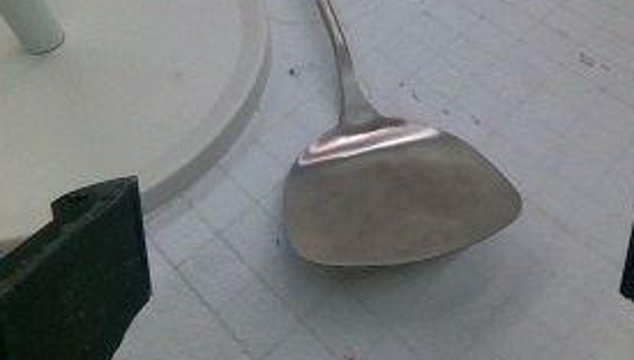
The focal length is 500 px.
Q1. Give the 3D distance separating the spot at (589,294) and the metal spatula seen at (399,190). Report lengths in inches. Tell me briefly.
A1. Straight line: 3.2 inches.

Q2. Is the spot at (492,75) at a shallower depth than the metal spatula seen at (399,190)? Write 1 for yes and 0 for no.
A2. 0

Q3. What's the length of the vector from the spot at (492,75) to the spot at (522,218)? Report lengths in inches. Tell me briefly.
A3. Estimated: 3.1 inches.

